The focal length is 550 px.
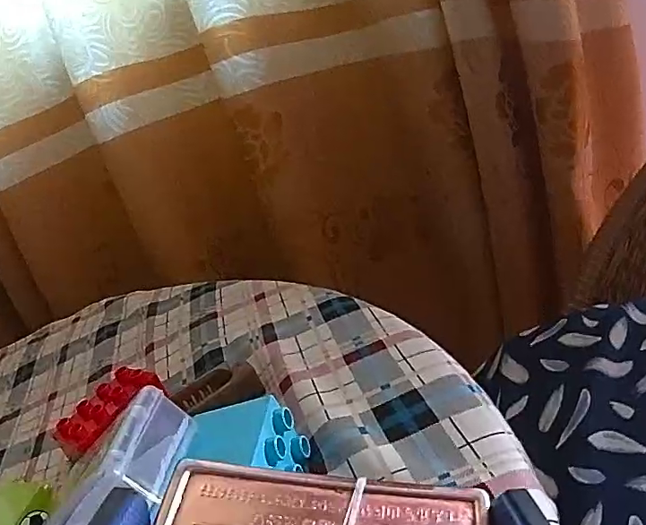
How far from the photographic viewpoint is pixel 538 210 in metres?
0.45

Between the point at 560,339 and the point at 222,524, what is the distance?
0.29 meters

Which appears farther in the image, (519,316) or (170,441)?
(519,316)

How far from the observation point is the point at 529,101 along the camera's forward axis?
1.358 feet

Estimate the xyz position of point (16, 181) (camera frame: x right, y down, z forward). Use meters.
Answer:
(-0.338, -0.102, 0.544)

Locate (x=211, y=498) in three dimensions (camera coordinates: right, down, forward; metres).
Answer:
(-0.023, 0.048, 0.104)

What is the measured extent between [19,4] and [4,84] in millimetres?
94

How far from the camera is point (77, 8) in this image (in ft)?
1.52

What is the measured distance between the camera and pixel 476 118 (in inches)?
17.04

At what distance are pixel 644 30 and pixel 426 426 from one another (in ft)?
1.71

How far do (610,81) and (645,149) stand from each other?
91 millimetres

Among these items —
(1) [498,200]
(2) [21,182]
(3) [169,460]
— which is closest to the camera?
(3) [169,460]

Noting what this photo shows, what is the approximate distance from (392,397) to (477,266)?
30.2 cm

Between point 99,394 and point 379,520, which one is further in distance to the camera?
point 99,394

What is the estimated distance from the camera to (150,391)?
0.643 ft

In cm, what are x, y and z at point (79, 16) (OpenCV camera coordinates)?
(-23.2, -24.9, 46.5)

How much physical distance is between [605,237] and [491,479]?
284 mm

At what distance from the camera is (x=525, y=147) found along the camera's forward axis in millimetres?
430

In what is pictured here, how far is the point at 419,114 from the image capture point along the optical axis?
18.61 inches

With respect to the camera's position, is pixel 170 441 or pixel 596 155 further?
pixel 596 155

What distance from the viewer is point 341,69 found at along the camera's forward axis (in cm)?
50.7

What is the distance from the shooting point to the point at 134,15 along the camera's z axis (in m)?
0.50

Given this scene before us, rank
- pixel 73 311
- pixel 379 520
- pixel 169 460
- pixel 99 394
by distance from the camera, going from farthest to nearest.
pixel 73 311 > pixel 99 394 > pixel 169 460 > pixel 379 520
